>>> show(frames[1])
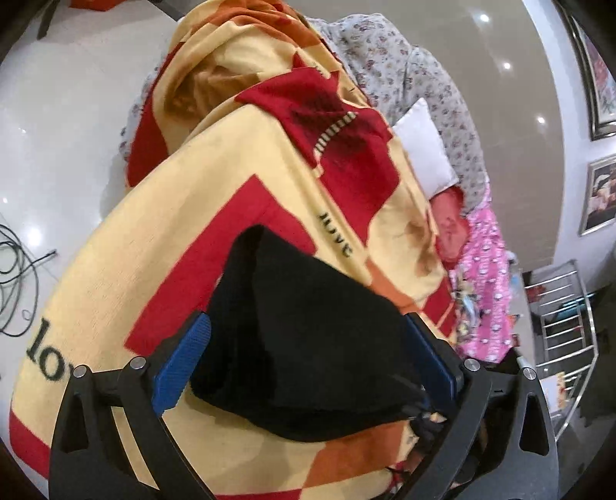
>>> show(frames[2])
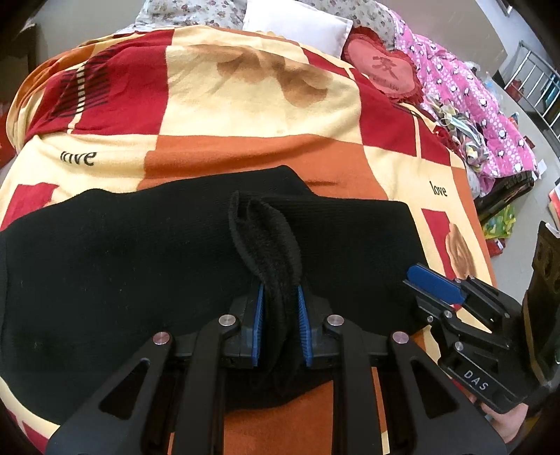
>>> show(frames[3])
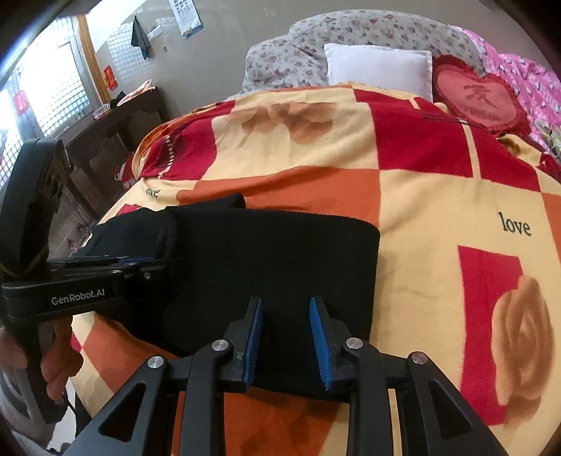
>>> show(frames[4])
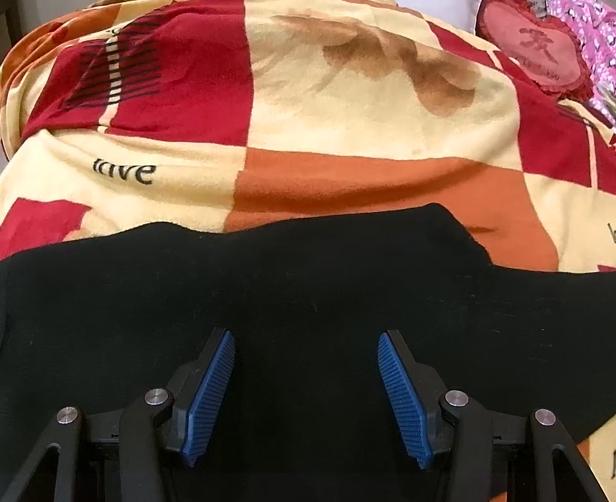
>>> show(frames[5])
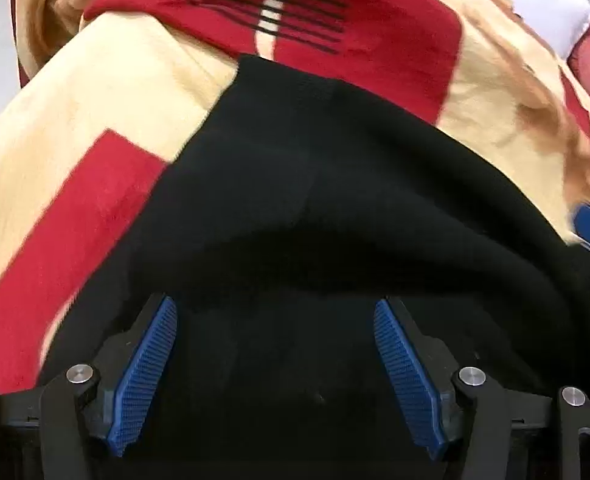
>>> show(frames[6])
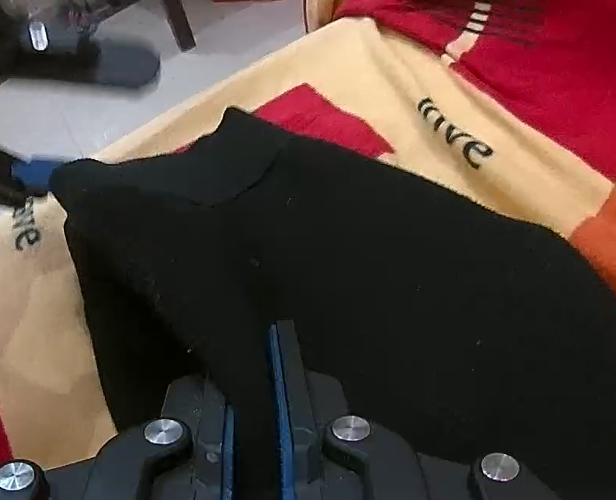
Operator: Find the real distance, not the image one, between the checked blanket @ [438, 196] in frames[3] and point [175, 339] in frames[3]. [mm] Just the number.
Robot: 278
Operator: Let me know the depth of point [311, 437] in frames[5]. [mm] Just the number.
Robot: 118
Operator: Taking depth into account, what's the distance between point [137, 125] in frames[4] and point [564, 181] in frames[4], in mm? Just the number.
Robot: 412
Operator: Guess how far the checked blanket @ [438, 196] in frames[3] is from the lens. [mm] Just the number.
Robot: 183
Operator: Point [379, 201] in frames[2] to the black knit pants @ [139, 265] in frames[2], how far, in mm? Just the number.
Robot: 183
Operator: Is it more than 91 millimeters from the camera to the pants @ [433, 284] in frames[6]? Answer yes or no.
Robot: Yes
